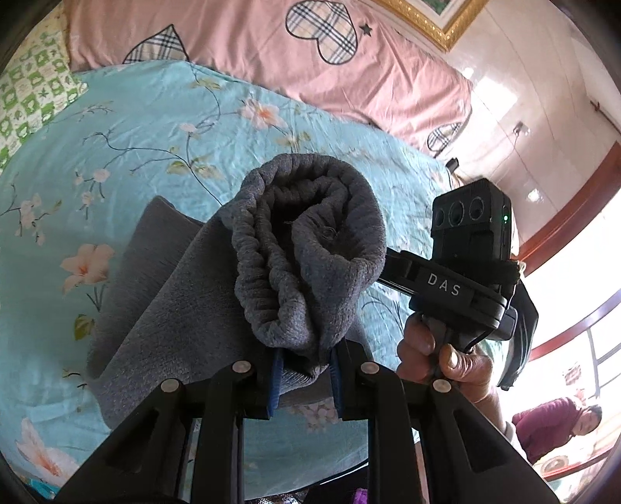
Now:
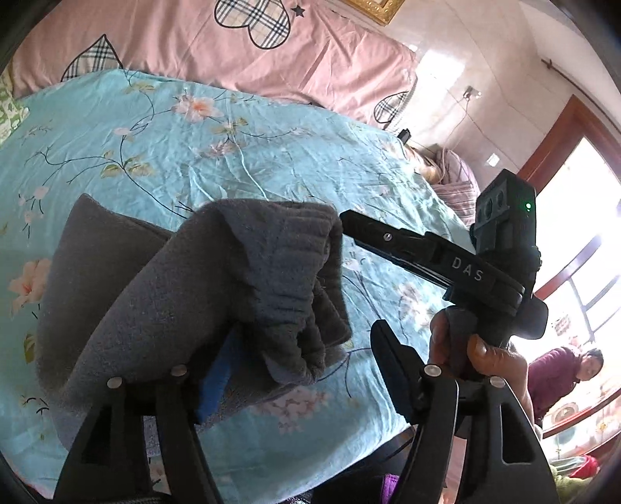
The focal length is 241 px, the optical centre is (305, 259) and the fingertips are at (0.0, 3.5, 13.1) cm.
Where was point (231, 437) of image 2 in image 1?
[264, 430]
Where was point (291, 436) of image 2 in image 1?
[317, 436]
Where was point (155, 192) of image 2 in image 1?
[222, 197]
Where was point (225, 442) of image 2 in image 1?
[259, 433]
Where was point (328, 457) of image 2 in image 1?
[342, 459]
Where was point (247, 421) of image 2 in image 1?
[281, 418]
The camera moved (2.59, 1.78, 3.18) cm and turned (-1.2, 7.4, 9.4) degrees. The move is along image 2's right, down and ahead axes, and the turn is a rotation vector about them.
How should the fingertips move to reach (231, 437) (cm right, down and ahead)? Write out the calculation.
Same point in image 1: (264, 430)
Lens distortion: too large to triangulate
Depth: about 14.6 cm
Right of the camera: about -5.9 cm
Down from the camera: about 14.2 cm
From the fingertips = (right, down, depth) - fingertips = (-5.9, 14.2, 14.6) - (0.0, 3.5, 13.1) = (-5.9, 10.7, 1.5) cm
Between the fingers? no
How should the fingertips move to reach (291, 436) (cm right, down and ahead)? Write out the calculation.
Same point in image 1: (317, 436)
Lens distortion: too large to triangulate
Depth: about 16.1 cm
Right of the camera: about -1.2 cm
Down from the camera: about 14.7 cm
From the fingertips = (right, down, depth) - fingertips = (-1.2, 14.7, 16.1) - (0.0, 3.5, 13.1) = (-1.2, 11.2, 3.0) cm
Between the fingers? no
